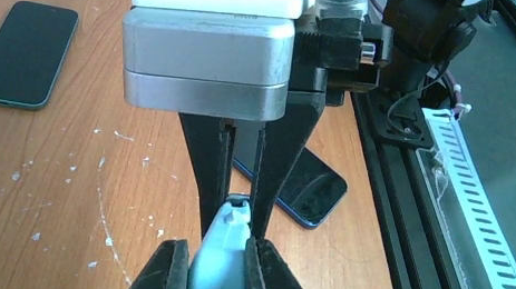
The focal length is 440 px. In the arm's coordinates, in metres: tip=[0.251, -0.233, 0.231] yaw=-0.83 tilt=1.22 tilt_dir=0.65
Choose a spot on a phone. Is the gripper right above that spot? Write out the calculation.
Phone: at (17, 71)
Spot straight below the gripper: (214, 268)
Offset right in the image ≈ -0.140 m
Offset up in the image ≈ 0.270 m
Image right, in the arm's axes = (cos(yaw), sin(yaw)) = (cos(-0.83), sin(-0.83)) = (0.675, -0.738)
Image up, in the arm's axes = (-sin(yaw), cos(yaw)) = (0.738, 0.675)
Move = offset right × image right + offset up × image up = -0.140 × (0.675, -0.738) + 0.270 × (0.738, 0.675) = (0.105, 0.286) m
New position = tip + move = (0.251, -0.233) + (0.105, 0.286) = (0.356, 0.053) m
Length of the move = √(0.105² + 0.286²) = 0.305 m
Lined up (within 0.02 m)? 0.305 ≥ 0.02, so no
